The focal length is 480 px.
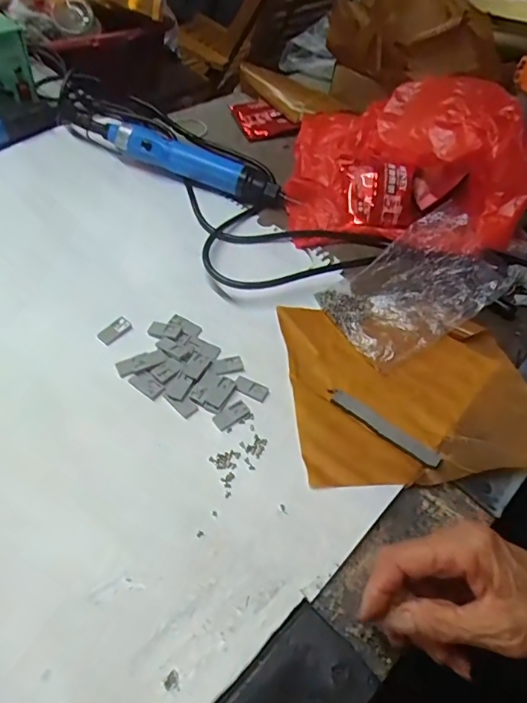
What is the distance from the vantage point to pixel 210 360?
405 mm

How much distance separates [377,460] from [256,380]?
4.50 inches

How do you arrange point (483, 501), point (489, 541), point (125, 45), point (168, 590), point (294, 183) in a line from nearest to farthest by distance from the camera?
point (489, 541) < point (168, 590) < point (483, 501) < point (294, 183) < point (125, 45)

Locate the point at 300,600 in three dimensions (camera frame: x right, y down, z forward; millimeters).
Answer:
(23, 154, 298)

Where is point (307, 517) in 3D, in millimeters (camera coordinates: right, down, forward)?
(30, 112, 327)

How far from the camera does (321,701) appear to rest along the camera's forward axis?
0.261 m

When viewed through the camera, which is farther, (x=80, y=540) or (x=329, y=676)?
(x=80, y=540)

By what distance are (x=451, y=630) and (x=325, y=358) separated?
0.762 ft

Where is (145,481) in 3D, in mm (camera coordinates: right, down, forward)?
(-82, 91, 336)

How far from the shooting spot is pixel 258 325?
443mm

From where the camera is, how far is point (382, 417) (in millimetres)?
383

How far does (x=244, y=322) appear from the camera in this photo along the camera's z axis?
0.446 metres

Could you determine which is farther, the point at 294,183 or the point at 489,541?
the point at 294,183

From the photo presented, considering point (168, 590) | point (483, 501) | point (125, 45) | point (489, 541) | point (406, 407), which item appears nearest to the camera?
point (489, 541)

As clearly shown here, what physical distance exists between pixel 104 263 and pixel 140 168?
174 millimetres

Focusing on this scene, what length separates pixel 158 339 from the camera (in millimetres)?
416

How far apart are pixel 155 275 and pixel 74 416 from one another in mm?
167

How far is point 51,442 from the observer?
1.155 feet

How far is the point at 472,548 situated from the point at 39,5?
1.105 meters

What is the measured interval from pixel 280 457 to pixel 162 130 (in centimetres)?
51.7

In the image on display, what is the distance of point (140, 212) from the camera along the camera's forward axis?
1.775ft

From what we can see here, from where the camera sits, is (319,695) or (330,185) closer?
(319,695)

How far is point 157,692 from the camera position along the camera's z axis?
10.32 inches
